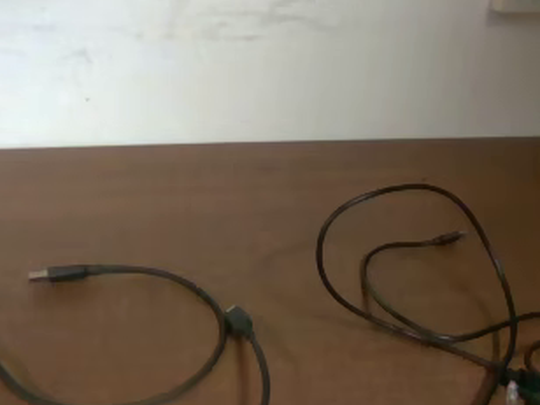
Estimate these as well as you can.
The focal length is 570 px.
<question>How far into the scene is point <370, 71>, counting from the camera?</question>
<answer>62.2 centimetres</answer>
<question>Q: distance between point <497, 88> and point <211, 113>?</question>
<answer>32.3 centimetres</answer>
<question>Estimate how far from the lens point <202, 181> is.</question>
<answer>55.3 centimetres</answer>
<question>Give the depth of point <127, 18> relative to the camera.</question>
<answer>56.1 centimetres</answer>
